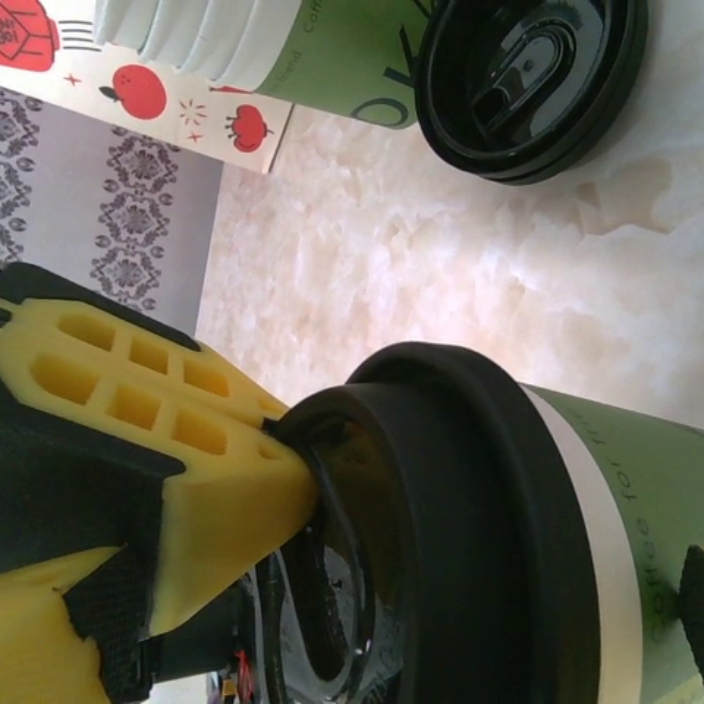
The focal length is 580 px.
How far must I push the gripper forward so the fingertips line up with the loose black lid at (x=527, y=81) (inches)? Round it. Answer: ~7 in
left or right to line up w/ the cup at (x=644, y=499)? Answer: right
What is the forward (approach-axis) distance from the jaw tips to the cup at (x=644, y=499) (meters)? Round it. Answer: ~0.01 m
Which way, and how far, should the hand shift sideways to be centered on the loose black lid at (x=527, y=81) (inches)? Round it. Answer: right 2 in
